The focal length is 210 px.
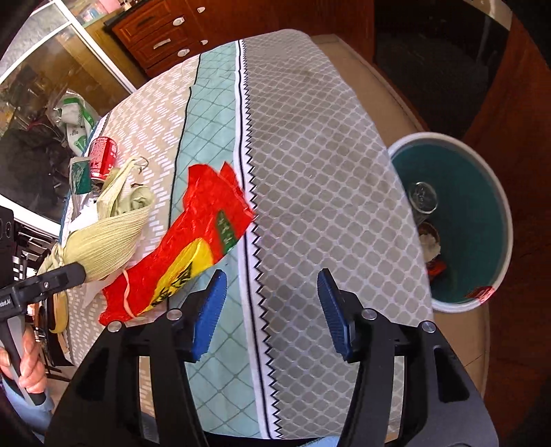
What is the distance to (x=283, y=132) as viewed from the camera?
19.7 cm

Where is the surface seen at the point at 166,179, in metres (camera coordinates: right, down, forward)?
(-0.123, -0.050, 0.222)

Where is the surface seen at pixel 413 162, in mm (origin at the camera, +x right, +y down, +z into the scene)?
(208, -88, 255)

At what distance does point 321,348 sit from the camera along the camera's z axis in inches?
5.19

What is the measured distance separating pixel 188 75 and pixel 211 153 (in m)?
0.24

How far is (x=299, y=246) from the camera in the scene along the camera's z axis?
6.27 inches

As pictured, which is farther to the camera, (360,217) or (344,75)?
(344,75)

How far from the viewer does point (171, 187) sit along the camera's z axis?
0.22 metres

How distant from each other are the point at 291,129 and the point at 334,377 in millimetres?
223

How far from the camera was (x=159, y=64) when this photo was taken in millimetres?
924

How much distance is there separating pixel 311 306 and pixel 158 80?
19.25 inches

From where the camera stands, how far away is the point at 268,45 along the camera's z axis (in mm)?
281

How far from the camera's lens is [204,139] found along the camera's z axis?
0.742 ft

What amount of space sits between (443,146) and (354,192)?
203 mm

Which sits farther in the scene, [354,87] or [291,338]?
[354,87]

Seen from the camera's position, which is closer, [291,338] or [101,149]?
[291,338]

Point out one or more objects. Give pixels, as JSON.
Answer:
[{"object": "white-rimmed bin", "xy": [496, 193]}]

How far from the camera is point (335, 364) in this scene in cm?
12.5
